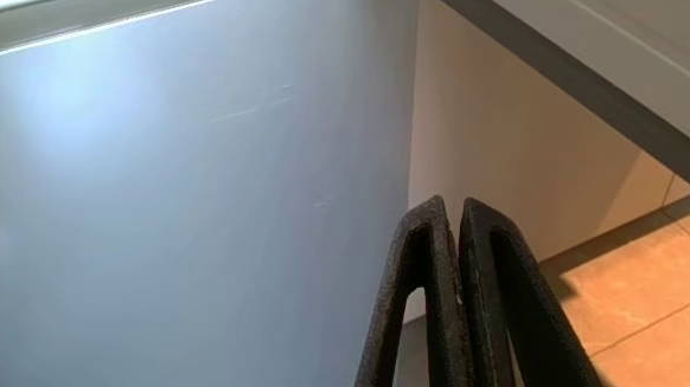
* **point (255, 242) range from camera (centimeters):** 85.8
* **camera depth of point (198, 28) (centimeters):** 67.3
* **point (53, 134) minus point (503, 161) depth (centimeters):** -39.5
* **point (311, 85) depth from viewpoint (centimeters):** 76.6
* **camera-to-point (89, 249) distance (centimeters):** 75.3
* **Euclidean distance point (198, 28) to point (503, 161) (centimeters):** 52.6
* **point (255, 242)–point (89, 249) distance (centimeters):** 18.1
